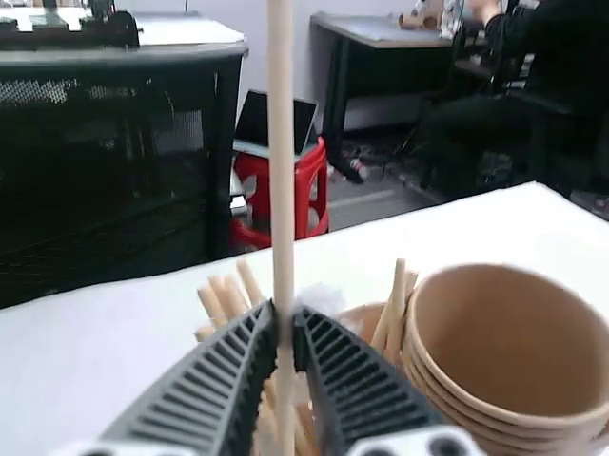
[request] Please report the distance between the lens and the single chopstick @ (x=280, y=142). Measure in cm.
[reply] The single chopstick @ (x=280, y=142) appears at a camera distance of 12.4 cm.
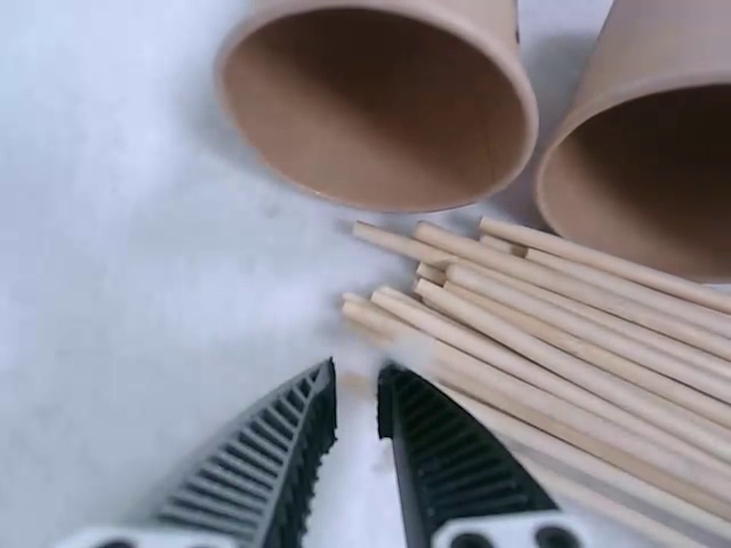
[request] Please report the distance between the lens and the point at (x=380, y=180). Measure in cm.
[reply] The point at (x=380, y=180) appears at a camera distance of 15.4 cm.
